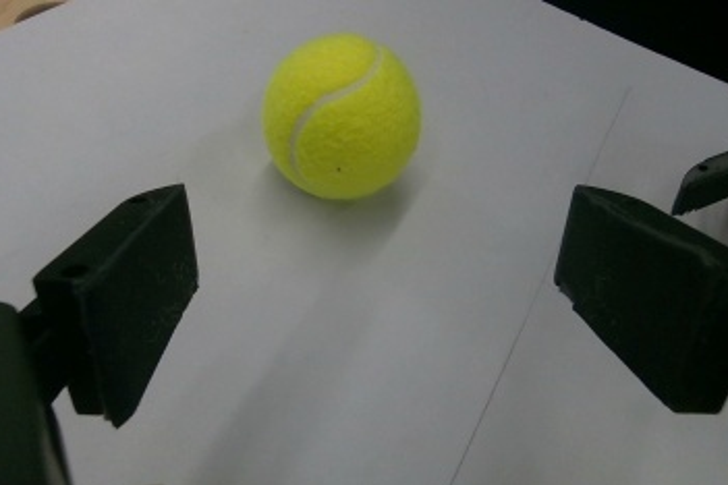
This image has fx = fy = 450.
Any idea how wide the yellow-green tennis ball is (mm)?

approximately 62 millimetres

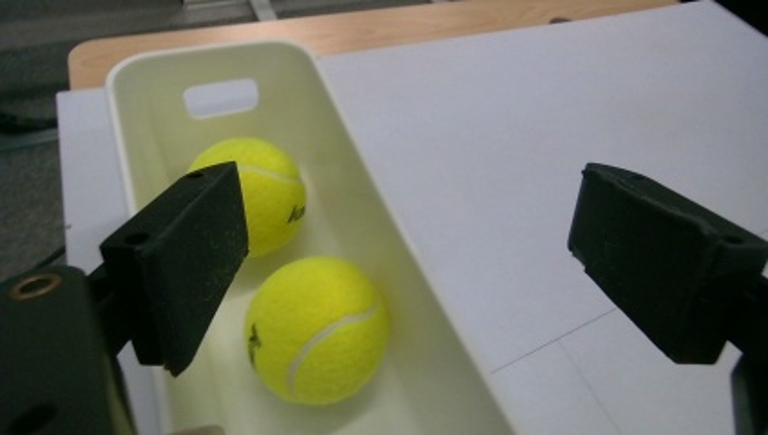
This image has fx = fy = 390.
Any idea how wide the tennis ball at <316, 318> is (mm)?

approximately 65 millimetres

